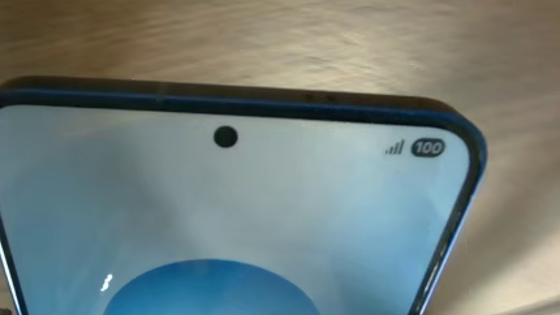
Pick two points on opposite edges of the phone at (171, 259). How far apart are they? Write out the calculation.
True size ≈ 7.9 cm
Opposite edges: (0, 253), (441, 269)
Size in the image = √((441 - 0)² + (269 - 253)²) = 441 px
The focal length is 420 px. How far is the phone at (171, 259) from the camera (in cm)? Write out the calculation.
Distance from the camera = focal length · true size / size in the image = 420 · 7.9 / 441 = 7.5 cm
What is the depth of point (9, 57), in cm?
9.5
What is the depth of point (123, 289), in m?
0.08
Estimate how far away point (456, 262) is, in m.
0.21
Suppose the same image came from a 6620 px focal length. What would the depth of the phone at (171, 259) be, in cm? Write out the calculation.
Distance from the camera = focal length · true size / size in the image = 6620 · 7.9 / 441 = 118.6 cm
